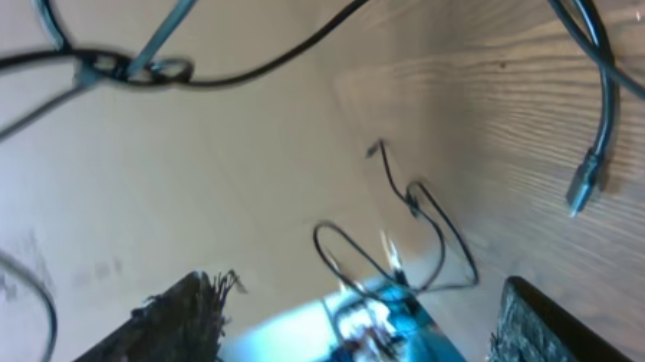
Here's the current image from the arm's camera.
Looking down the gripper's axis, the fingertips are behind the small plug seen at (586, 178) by 12.1 centimeters.
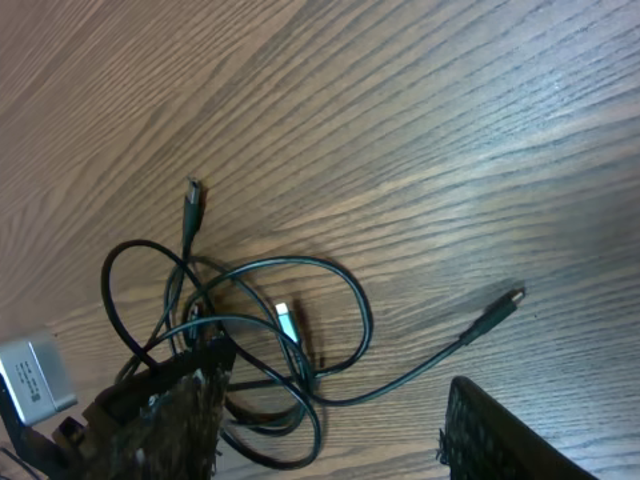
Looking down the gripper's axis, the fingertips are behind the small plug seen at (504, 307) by 12.6 centimeters.
